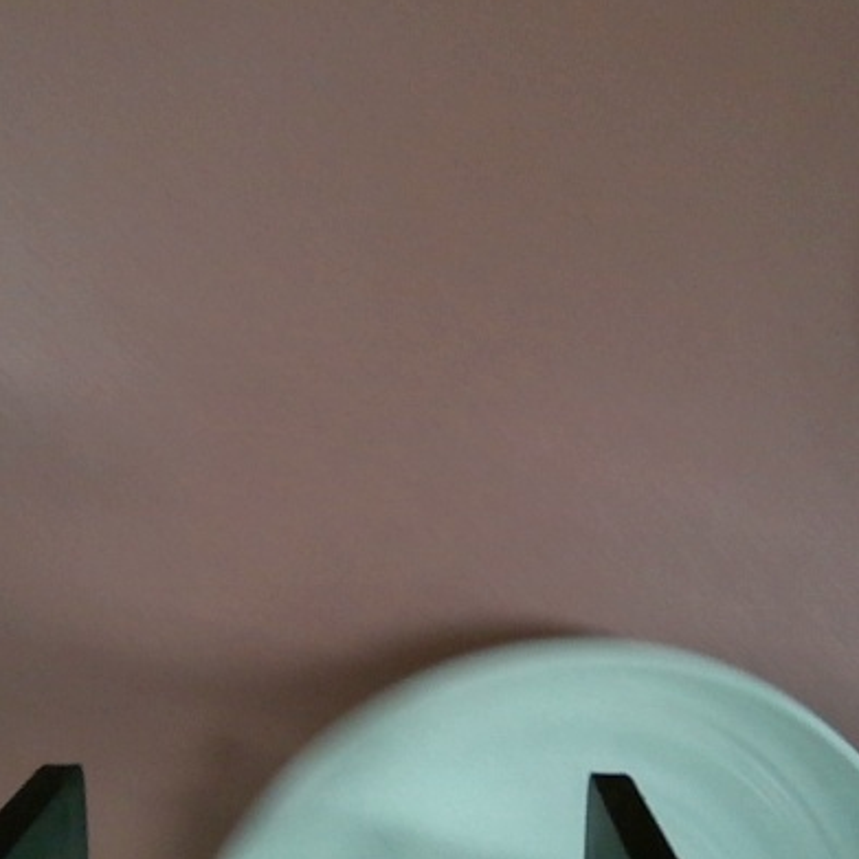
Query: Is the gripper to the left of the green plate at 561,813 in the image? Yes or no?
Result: yes
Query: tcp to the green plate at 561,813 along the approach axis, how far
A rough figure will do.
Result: 6 centimeters
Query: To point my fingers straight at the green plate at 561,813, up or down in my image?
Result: down
